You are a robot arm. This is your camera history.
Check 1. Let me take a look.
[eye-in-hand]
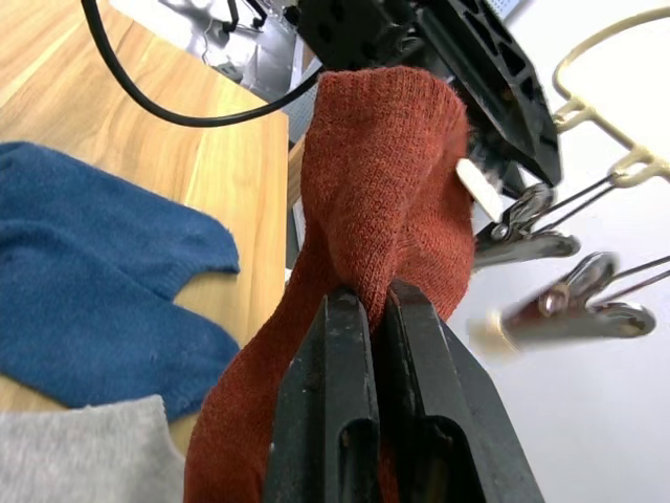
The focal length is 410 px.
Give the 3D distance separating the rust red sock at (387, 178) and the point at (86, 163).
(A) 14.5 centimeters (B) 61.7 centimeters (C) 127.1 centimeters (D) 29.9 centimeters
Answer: (D) 29.9 centimeters
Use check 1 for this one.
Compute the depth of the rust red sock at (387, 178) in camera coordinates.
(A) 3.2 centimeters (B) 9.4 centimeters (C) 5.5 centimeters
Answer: (B) 9.4 centimeters
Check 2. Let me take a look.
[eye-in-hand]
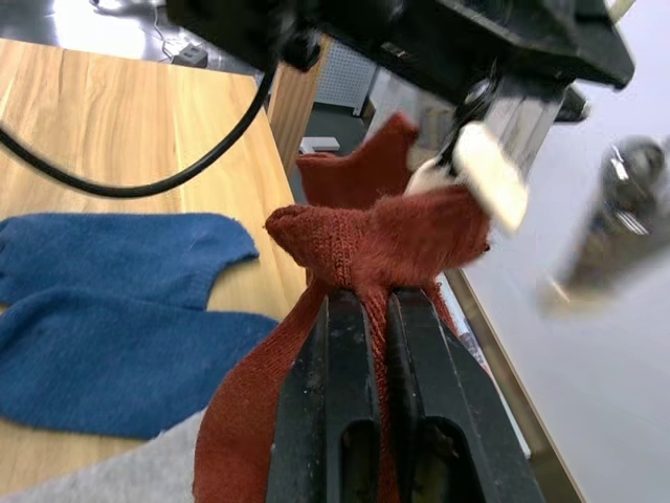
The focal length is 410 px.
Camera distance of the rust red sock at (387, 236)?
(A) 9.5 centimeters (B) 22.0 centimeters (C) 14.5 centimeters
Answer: (A) 9.5 centimeters
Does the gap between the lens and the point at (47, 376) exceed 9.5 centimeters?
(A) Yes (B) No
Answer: (A) Yes
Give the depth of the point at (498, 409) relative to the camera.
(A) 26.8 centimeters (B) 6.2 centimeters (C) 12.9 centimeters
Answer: (B) 6.2 centimeters
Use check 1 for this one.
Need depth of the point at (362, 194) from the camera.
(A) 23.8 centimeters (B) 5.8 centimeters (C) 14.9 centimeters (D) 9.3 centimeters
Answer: (D) 9.3 centimeters
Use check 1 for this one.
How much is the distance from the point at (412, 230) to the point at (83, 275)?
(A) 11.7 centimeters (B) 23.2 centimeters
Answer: (B) 23.2 centimeters
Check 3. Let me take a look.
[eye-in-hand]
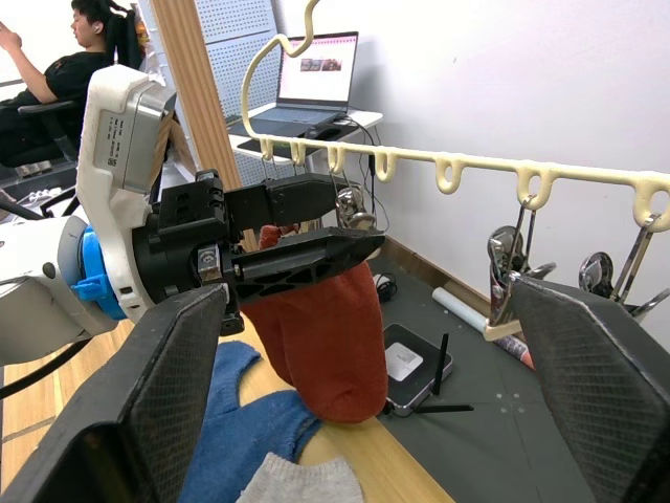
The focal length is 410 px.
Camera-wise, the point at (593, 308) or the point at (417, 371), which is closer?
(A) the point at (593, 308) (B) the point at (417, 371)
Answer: (A) the point at (593, 308)
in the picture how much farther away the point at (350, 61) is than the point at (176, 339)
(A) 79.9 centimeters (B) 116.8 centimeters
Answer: (B) 116.8 centimeters
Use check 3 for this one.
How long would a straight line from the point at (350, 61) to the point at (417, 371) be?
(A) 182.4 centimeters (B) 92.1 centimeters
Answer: (B) 92.1 centimeters
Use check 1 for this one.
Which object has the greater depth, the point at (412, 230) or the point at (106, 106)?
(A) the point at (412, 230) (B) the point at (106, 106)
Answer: (B) the point at (106, 106)
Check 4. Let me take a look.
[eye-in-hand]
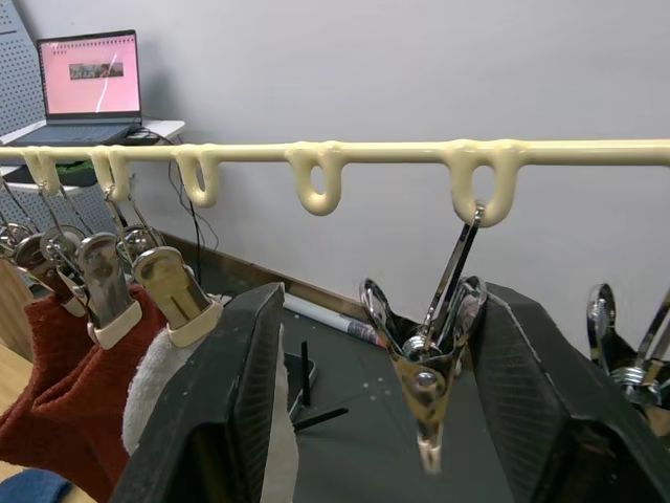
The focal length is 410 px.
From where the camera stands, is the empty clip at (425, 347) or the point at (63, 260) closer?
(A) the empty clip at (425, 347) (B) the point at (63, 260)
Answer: (A) the empty clip at (425, 347)
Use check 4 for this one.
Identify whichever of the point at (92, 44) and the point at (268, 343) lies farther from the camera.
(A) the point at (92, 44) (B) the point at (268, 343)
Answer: (A) the point at (92, 44)
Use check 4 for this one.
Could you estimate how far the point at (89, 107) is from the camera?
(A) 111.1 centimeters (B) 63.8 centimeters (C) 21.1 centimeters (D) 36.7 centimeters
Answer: (A) 111.1 centimeters
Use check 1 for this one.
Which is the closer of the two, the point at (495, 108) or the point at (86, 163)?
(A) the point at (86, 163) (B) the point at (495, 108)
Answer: (B) the point at (495, 108)
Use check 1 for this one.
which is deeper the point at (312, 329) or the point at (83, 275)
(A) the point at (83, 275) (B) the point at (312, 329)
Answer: (A) the point at (83, 275)
